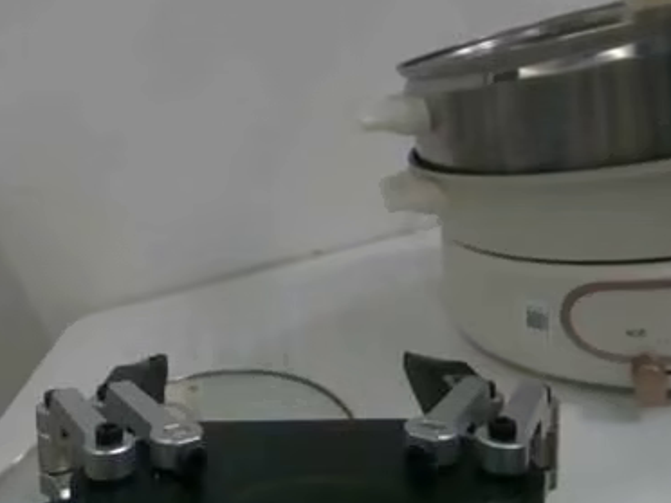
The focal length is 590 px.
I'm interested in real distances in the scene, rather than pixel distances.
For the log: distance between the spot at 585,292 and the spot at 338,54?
approximately 0.451 m
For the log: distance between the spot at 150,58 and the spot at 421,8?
approximately 0.328 m
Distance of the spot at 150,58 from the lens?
approximately 0.684 m
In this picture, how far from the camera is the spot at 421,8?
approximately 0.704 m
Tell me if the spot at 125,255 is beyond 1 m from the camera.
nope
